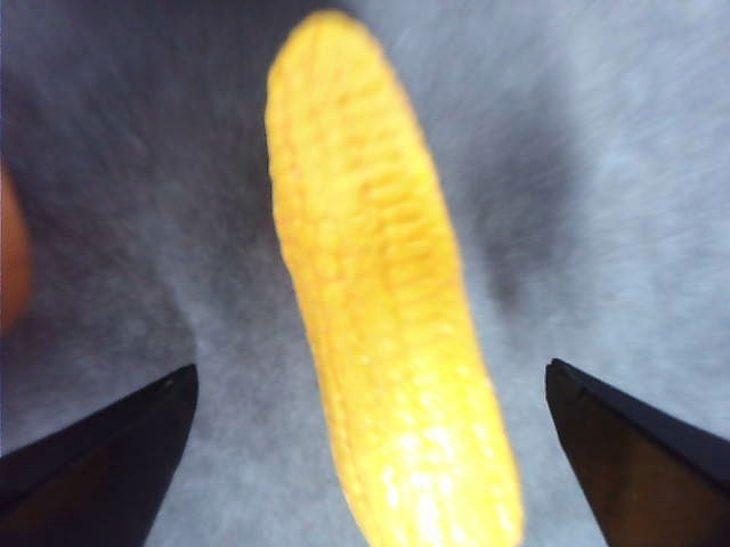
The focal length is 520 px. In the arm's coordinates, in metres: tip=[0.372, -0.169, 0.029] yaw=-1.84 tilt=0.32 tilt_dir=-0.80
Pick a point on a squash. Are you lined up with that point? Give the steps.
Squash: pixel (382, 308)
Where the gripper would land: (373, 379)
Offset right in the picture ≈ -0.002 m
Offset up in the picture ≈ 0.021 m
Picture right, in the arm's axes = (cos(yaw), sin(yaw)) = (cos(-1.84), sin(-1.84)) = (-0.266, -0.964)
Picture up, in the arm's axes = (-sin(yaw), cos(yaw)) = (0.964, -0.266)
Move = offset right · picture right + offset up · picture up = -0.002 · (-0.266, -0.964) + 0.021 · (0.964, -0.266) = (0.021, -0.004) m
Goal = tip + move = (0.372, -0.169) + (0.021, -0.004) = (0.393, -0.173) m
Distance to move = √(0.021² + (-0.004)²) = 0.021 m
Lined up (within 0.02 m)? 0.021 ≥ 0.02, so no
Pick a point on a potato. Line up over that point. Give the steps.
Potato: pixel (9, 250)
Where the gripper would land: (373, 379)
Offset right in the picture ≈ -0.074 m
Offset up in the picture ≈ 0.035 m
Picture right, in the arm's axes = (cos(yaw), sin(yaw)) = (cos(-1.84), sin(-1.84)) = (-0.266, -0.964)
Picture up, in the arm's axes = (-sin(yaw), cos(yaw)) = (0.964, -0.266)
Move = offset right · picture right + offset up · picture up = -0.074 · (-0.266, -0.964) + 0.035 · (0.964, -0.266) = (0.053, 0.062) m
Goal = tip + move = (0.372, -0.169) + (0.053, 0.062) = (0.425, -0.107) m
Distance to move = √(0.053² + 0.062²) = 0.082 m
Lined up already (within 0.02 m)? 0.082 ≥ 0.02, so no
